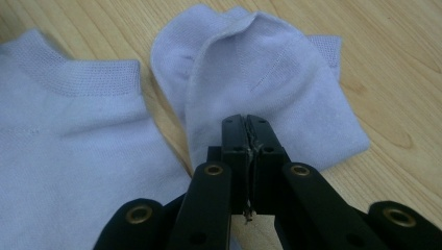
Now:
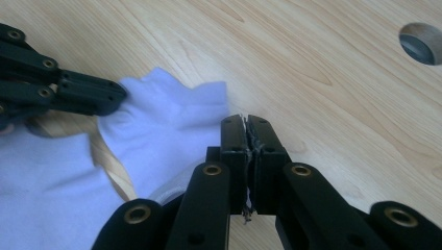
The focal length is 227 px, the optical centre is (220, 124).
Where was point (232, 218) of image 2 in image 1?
hidden
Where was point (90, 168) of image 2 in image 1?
[139, 111]
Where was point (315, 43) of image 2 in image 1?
[421, 20]
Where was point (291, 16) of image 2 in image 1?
out of view
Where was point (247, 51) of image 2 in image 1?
[343, 12]
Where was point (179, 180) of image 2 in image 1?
hidden
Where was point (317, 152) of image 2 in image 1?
[425, 151]
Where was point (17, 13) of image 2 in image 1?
out of view
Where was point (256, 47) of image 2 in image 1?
[354, 9]
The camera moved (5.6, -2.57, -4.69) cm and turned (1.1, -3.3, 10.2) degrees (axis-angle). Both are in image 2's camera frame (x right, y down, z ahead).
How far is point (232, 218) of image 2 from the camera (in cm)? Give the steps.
In image 1: hidden, so can't triangulate
Estimated depth ≈ 15.4 cm
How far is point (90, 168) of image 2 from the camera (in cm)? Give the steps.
In image 1: (139, 111)
Lens distortion: small
Corrected for the turn = (139, 111) rotated by (-1.1, 3.3, -10.2) degrees = (153, 129)
Shift in x = 153 − 90 = 63 px
Pixels from centre = 153 − 220 = -67 px
Depth = (focal length × move right − pixels from centre × move ahead) / shift = (227 × 5.6 − (-67) × (-4.69)) / 63 = (1271.2 − 314.23) / 63 = 956.97 / 63 = 15.2 cm
